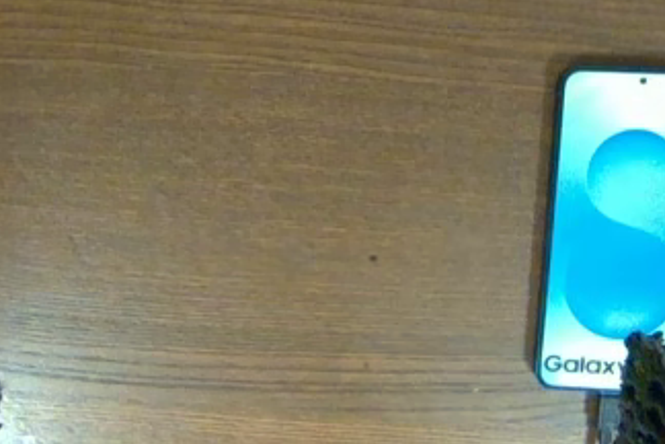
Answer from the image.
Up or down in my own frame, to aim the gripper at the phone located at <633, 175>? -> It's down.
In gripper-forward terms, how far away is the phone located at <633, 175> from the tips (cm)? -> Roughly 20.5 cm ahead of the tips.
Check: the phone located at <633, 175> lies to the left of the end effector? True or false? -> False.
